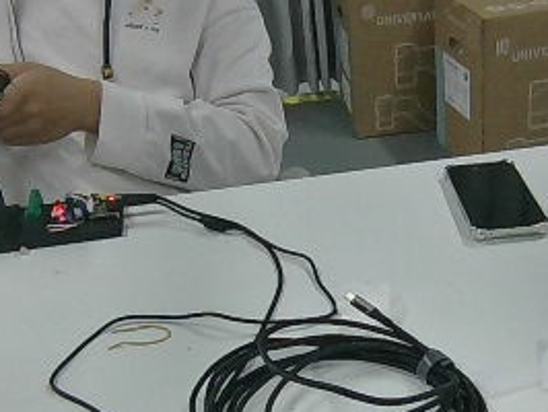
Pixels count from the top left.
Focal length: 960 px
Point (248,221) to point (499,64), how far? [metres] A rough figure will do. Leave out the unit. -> 1.65
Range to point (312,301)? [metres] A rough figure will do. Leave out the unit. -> 0.87
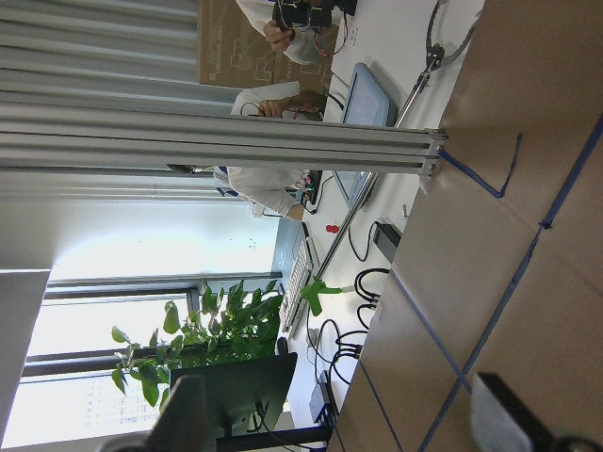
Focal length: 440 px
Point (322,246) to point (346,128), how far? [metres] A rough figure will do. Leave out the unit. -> 0.75
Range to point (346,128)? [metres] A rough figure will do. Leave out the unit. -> 0.59
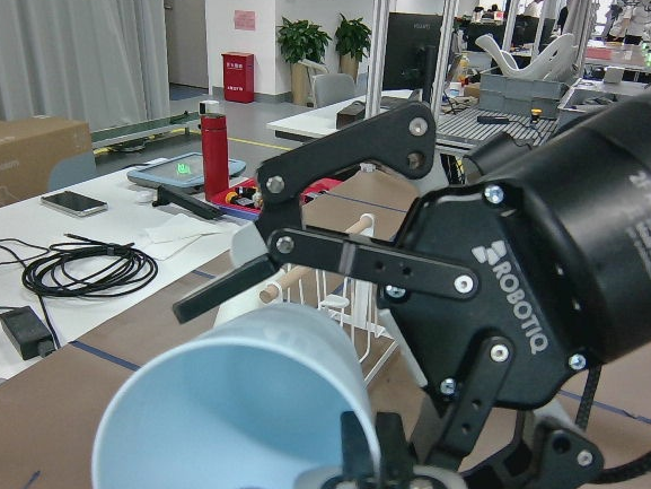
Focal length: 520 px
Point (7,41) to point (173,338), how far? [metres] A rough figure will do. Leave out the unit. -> 3.47
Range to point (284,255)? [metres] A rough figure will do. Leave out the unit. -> 0.16
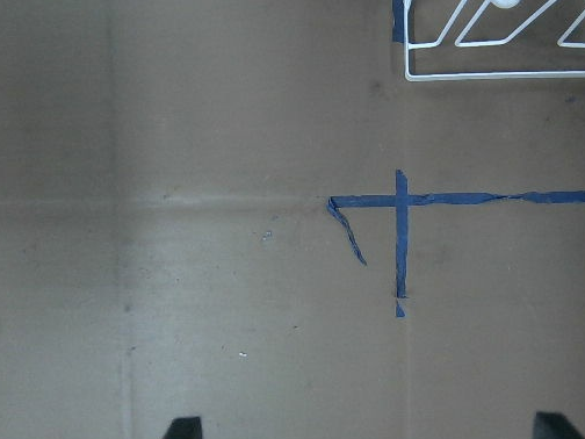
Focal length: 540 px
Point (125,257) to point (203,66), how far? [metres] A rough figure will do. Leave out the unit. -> 0.18
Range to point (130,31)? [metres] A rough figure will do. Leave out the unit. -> 0.49
